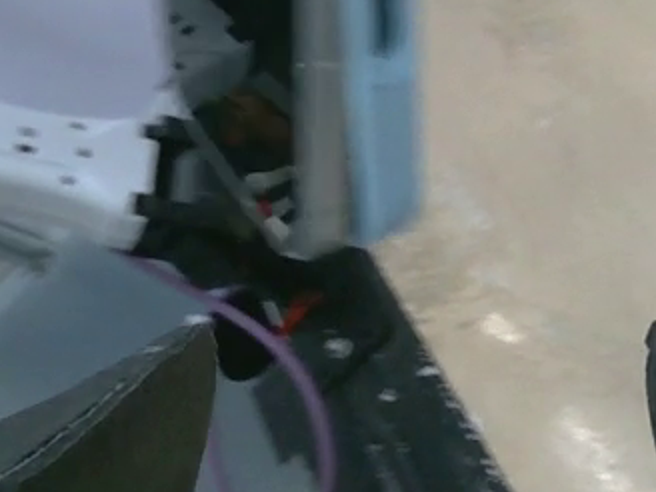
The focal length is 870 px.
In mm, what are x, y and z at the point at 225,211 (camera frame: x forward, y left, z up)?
(507, 57, 20)

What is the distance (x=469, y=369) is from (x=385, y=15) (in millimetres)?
403

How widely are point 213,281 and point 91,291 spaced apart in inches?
11.38

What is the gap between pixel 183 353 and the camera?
0.436 feet

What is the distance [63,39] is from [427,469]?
49.3 cm

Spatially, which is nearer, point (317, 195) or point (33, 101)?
point (317, 195)

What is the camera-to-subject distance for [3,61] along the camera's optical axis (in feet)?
2.49

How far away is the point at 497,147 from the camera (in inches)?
21.41

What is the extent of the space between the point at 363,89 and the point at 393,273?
1.465 ft

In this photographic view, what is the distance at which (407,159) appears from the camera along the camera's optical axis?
0.456 feet

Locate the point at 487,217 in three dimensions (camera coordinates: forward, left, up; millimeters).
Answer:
(531, -99, 18)

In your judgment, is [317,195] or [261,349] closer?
[317,195]

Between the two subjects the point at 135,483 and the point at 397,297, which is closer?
the point at 135,483

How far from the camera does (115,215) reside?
494 mm

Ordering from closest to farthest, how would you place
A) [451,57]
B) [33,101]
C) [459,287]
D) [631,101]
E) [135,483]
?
[135,483]
[631,101]
[459,287]
[451,57]
[33,101]

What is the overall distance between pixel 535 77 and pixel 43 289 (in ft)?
1.75

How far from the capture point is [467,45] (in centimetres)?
59.1

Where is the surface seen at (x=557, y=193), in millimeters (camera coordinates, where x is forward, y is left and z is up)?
(501, -135, 31)

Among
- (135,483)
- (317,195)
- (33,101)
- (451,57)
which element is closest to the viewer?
(135,483)

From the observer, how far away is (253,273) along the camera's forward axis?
0.56 meters

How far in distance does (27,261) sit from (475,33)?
50.4 cm

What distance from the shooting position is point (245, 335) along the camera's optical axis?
63.2 centimetres

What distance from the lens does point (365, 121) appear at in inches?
5.12
